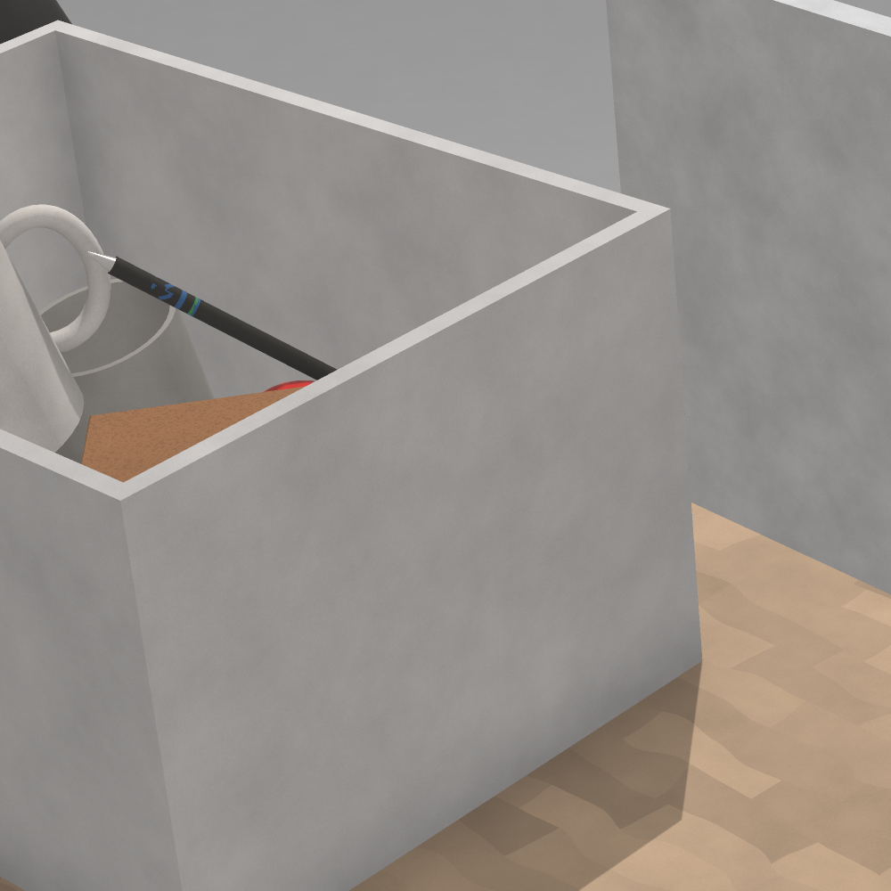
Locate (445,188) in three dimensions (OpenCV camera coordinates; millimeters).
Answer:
(0, -112, 1537)

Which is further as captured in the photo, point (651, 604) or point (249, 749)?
point (651, 604)

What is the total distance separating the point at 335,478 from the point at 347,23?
3.421m

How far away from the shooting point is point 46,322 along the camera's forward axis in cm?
160.0

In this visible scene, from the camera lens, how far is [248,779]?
136.5 cm

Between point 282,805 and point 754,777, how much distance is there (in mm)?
212

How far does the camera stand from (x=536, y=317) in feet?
4.630

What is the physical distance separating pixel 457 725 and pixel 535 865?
0.217 ft

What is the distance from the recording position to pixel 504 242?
1523 mm

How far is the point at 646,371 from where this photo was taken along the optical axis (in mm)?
1471

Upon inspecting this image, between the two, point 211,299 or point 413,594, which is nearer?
point 413,594

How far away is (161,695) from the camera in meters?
1.318

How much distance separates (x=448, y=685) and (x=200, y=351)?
343mm

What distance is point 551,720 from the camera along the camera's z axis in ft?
4.890

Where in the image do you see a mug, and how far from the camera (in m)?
[28, 344], 1.480 m

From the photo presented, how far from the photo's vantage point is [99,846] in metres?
1.388

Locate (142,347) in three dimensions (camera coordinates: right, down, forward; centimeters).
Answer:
(-13.4, -4.3, 154.7)

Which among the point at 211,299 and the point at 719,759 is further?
the point at 211,299
